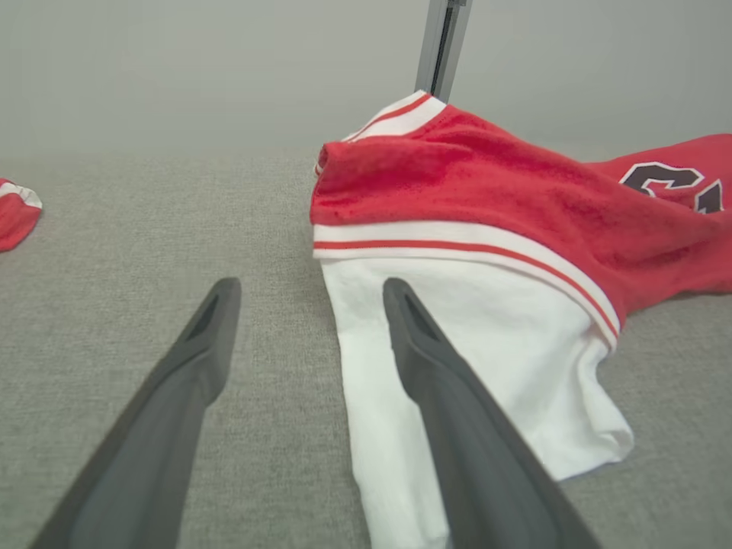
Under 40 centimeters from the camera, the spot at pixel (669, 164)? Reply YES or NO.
YES.
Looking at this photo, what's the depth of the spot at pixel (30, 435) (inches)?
About 5.1 inches.
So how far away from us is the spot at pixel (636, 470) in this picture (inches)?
About 6.0 inches.
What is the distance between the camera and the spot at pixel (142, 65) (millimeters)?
About 537 millimeters.
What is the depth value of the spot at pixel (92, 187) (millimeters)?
About 274 millimeters.
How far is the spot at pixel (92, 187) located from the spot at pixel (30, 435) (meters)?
About 0.217 meters.
